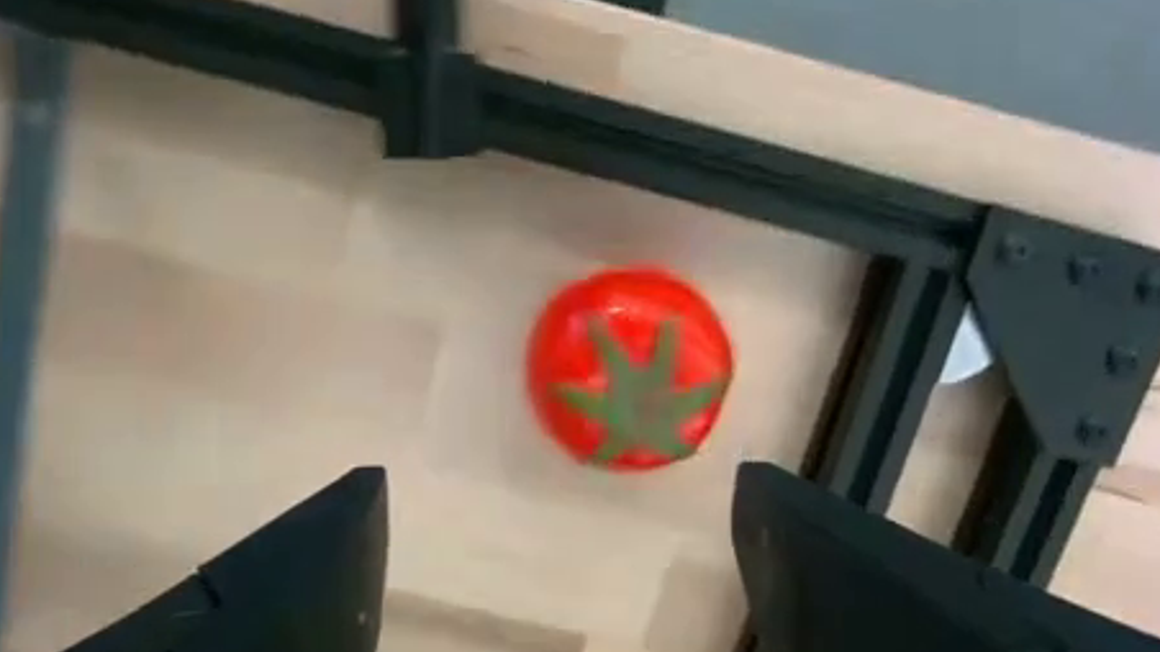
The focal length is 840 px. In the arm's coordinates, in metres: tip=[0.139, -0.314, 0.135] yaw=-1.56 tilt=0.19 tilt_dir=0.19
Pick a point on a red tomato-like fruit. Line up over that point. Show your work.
Red tomato-like fruit: pixel (627, 342)
Where the gripper would land: (556, 373)
Error right in the image ≈ 0.017 m
Error up in the image ≈ 0.009 m
Image right, in the arm's axes = (cos(yaw), sin(yaw)) = (cos(-1.56), sin(-1.56)) = (0.011, -1.000)
Image up, in the arm's axes = (-sin(yaw), cos(yaw)) = (1.000, 0.011)
Move = error right * image right + error up * image up = 0.017 * (0.011, -1.000) + 0.009 * (1.000, 0.011) = (0.009, -0.017) m
Goal = tip + move = (0.139, -0.314) + (0.009, -0.017) = (0.148, -0.331) m
Length of the move = sqrt(0.009^2 + (-0.017)^2) = 0.019 m
Lined up before moving (within 0.02 m)? 0.019 < 0.02, so yes
